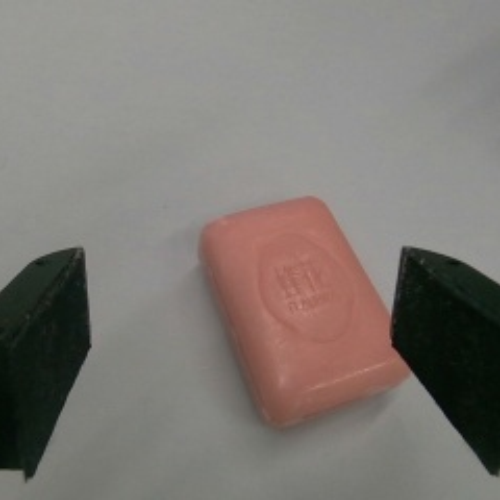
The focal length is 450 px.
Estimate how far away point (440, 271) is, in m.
0.09
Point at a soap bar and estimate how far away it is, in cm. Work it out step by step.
Location: (296, 296)
Endpoints: (265, 208), (338, 405)
Apparent span = √((338 - 265)² + (405 - 208)²) = 210 px
Real span ≈ 7.4 cm
Distance from the camera = focal length · real span / apparent span = 450 · 7.4 / 210 = 15.9 cm
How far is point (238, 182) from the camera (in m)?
0.21
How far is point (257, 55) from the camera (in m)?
0.27
